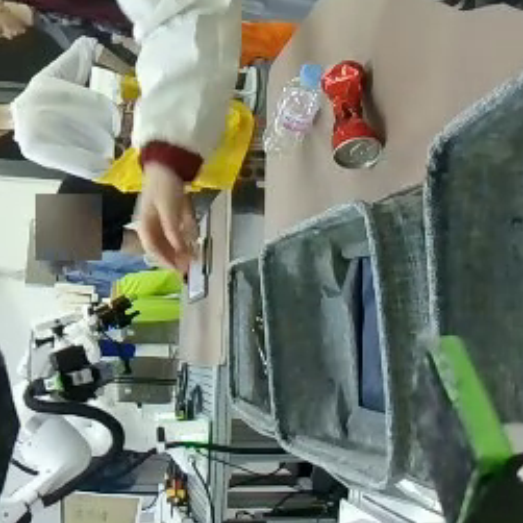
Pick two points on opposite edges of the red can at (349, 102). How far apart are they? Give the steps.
Actual size ~ 12.1 cm
Edges: (343, 61), (361, 168)
Size in pixels = sqrt((361 - 343)**2 + (168 - 61)**2) = 109 px
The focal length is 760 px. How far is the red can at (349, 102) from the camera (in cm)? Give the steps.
Depth = focal length * actual size / size in pixels = 760 * 12.1 / 109 = 84.4 cm
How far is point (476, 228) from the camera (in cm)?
45.2
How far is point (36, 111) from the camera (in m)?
2.74
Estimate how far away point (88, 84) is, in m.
2.93
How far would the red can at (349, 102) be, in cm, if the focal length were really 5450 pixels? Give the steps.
Depth = focal length * actual size / size in pixels = 5450 * 12.1 / 109 = 605.0 cm
